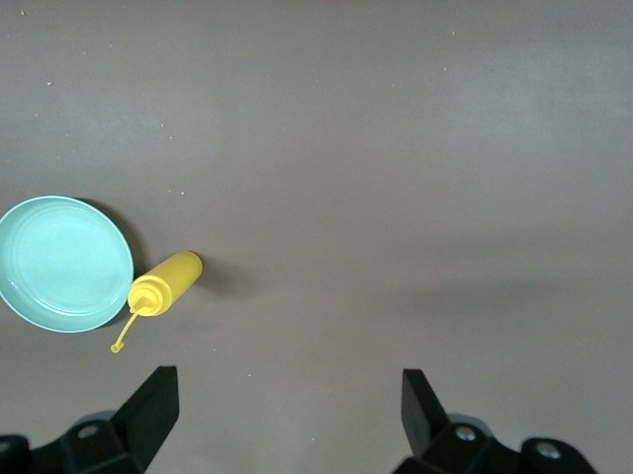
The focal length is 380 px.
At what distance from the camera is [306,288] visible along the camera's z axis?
0.564m

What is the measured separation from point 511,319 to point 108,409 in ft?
2.106

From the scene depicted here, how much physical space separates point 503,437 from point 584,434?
0.418 feet

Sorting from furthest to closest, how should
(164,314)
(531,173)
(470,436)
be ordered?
(164,314) → (531,173) → (470,436)

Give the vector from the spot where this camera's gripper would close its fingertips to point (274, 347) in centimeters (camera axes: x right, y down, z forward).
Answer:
(-5.7, 10.5, 41.7)

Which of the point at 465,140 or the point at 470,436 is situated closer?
the point at 470,436

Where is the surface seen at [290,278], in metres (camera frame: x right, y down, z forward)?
(-0.042, 0.059, 0.561)

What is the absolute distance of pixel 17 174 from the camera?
0.531 meters

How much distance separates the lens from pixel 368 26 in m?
0.500

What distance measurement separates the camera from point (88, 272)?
0.552 meters

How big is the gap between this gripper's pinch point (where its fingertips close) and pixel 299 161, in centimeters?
40.3

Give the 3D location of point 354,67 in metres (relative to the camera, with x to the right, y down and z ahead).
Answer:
(0.047, -0.229, 0.510)

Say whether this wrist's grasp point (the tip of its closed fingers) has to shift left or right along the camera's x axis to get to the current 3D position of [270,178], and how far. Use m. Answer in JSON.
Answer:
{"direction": "left", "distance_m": 0.057}

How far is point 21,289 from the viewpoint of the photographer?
551 mm

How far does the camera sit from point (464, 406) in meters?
0.601

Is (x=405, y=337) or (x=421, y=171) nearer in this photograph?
(x=421, y=171)

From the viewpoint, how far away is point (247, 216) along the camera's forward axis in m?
0.544

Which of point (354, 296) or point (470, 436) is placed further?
point (354, 296)

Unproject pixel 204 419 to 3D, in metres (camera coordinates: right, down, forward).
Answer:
(-0.182, 0.288, 0.604)

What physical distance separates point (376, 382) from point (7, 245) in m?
0.575

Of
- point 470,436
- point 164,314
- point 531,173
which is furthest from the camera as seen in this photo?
point 164,314

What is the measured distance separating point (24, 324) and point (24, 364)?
0.067 m

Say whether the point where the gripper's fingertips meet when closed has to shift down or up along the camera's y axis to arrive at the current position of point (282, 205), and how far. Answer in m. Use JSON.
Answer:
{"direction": "up", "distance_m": 0.106}

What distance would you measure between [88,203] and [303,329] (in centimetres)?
35.8

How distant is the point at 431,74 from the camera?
0.512m

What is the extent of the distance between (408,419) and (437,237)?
44.3 centimetres

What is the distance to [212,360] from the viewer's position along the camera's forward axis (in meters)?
0.586
